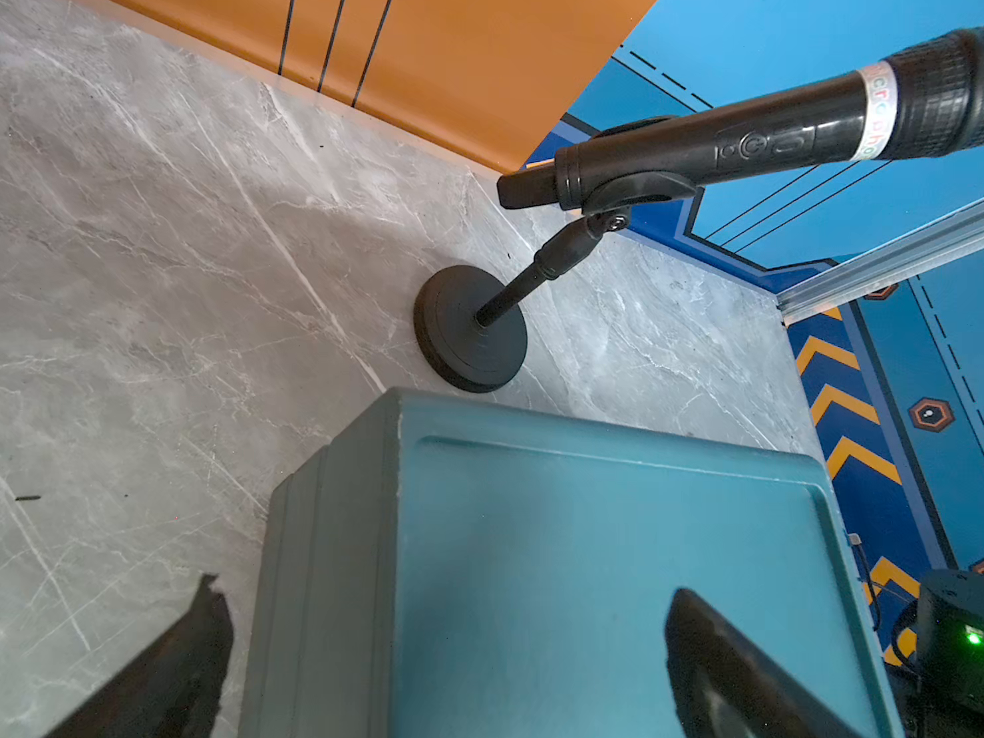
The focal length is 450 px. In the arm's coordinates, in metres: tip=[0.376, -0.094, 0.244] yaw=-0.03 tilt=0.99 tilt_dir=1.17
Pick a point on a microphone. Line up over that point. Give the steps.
Microphone: pixel (983, 84)
Going straight down, the gripper lands at: (442, 613)
Error right in the image ≈ 0.181 m
Error up in the image ≈ 0.169 m
Image right, in the arm's axes = (cos(yaw), sin(yaw)) = (cos(-0.03), sin(-0.03)) = (1.000, -0.030)
Image up, in the arm's axes = (-sin(yaw), cos(yaw)) = (0.030, 1.000)
Move = error right × image right + error up × image up = 0.181 × (1.000, -0.030) + 0.169 × (0.030, 1.000) = (0.186, 0.164) m
Goal = tip + move = (0.376, -0.094) + (0.186, 0.164) = (0.562, 0.070) m
Distance to move = √(0.186² + 0.164²) = 0.248 m
Lined up to begin with (within 0.02 m)? 0.248 ≥ 0.02, so no
